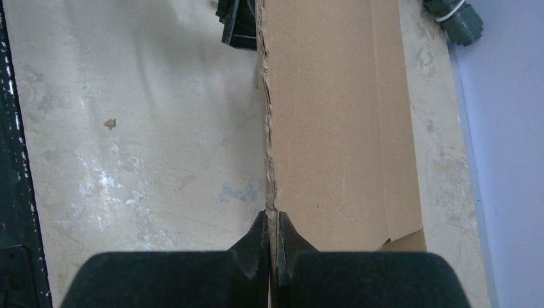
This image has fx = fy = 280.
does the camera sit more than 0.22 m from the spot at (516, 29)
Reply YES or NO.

YES

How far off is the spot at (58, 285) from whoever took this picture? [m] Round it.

About 0.36 m from the camera.

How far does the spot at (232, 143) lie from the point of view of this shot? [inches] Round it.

Looks like 17 in.

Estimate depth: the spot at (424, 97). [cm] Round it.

The spot at (424, 97) sits about 51 cm away.

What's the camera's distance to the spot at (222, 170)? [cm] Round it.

42 cm or so.

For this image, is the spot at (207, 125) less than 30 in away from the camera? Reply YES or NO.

YES

